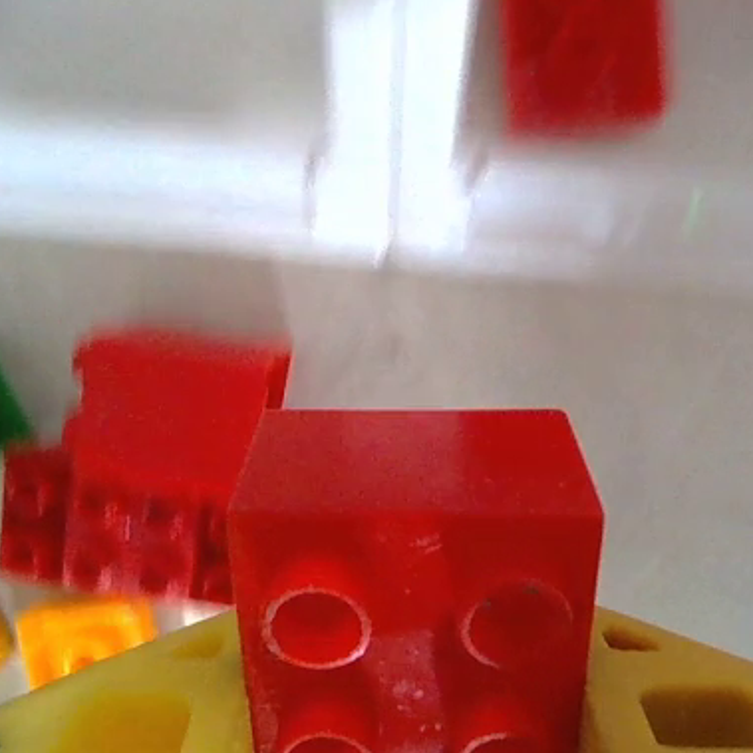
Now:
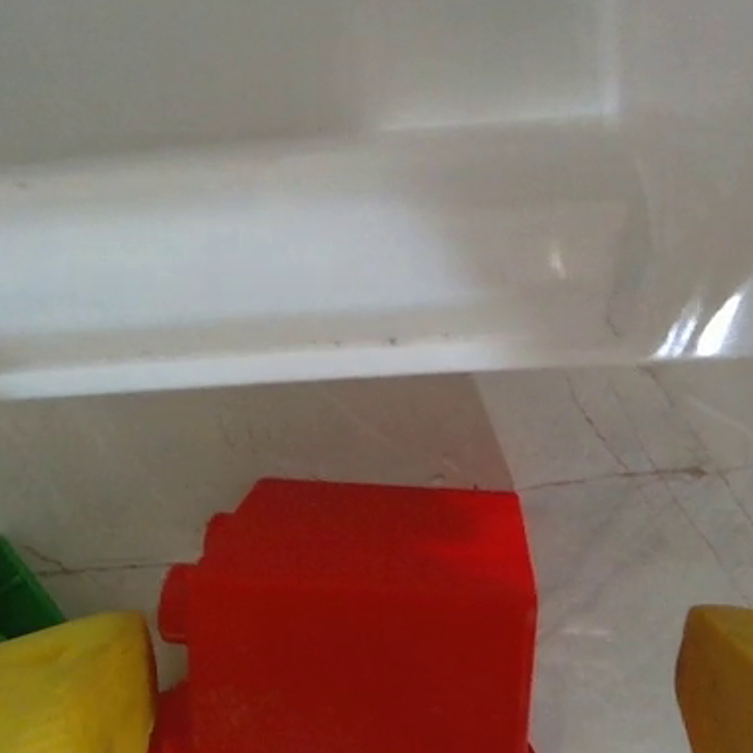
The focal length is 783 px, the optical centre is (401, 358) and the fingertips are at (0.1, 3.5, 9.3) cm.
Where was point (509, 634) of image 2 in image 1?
[251, 386]
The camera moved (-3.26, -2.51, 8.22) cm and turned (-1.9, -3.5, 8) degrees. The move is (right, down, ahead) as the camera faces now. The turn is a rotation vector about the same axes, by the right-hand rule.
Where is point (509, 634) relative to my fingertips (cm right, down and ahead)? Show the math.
In image 1: (251, 386)
Lens distortion: small
Corrected for the turn = (251, 386) rotated by (1.9, 3.5, -8) degrees = (304, 377)
Disparity in y = 377 - 634 = -257 px
Pixels from centre = 377 - 358 = 19 px
Depth = (focal length * move down - pixels from centre * move ahead) / disparity = (783 * (-2.51) - 19 * 8.22) / (-257) = (-1965.33 - 156.18) / (-257) = -2121.51 / (-257) = 8.3 cm
Right of the camera = (x - centre x) * depth / focal length = (509 - 401) * 8.3 / 783 = 1.1 cm
Down from the camera = (y - centre y) * depth / focal length = (634 - 358) * 8.3 / 783 = 2.9 cm
From the fingertips = (right, down, depth) - fingertips = (1.1, 2.9, 8.3) - (0.1, 3.5, 9.3) = (1.0, -0.6, -1.0) cm
Is that point where the fingertips would close? yes
